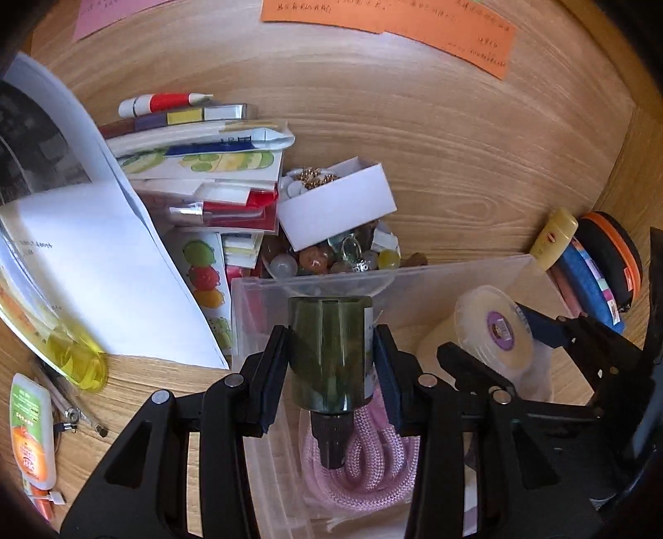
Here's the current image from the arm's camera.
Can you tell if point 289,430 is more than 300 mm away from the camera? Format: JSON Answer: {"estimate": false}
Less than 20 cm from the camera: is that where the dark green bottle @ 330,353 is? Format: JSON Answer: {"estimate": true}
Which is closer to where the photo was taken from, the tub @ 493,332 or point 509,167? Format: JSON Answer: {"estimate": "tub @ 493,332"}
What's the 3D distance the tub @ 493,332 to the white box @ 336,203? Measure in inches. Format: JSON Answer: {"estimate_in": 4.9}
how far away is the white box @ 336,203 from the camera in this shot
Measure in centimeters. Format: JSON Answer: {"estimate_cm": 15.1}
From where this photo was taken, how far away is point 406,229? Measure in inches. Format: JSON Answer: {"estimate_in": 10.4}
